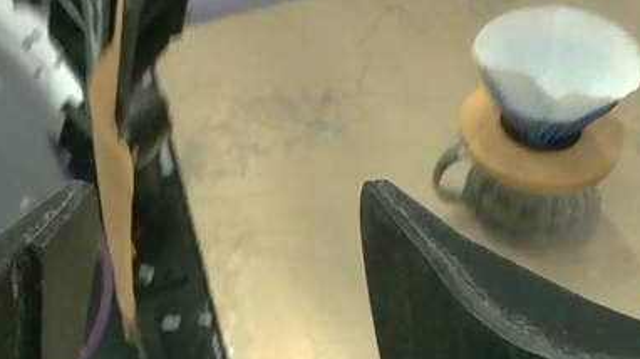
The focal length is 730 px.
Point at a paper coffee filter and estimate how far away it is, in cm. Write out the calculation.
Location: (558, 56)
Edge pixels: (493, 92), (621, 28)
Size in the image = √((621 − 493)² + (92 − 28)²) = 143 px
Actual size ≈ 10.5 cm
Depth = focal length × actual size ÷ size in the image = 730 × 10.5 ÷ 143 = 53.6 cm
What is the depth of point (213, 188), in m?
0.700
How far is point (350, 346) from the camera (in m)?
0.568
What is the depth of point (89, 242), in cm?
13.6
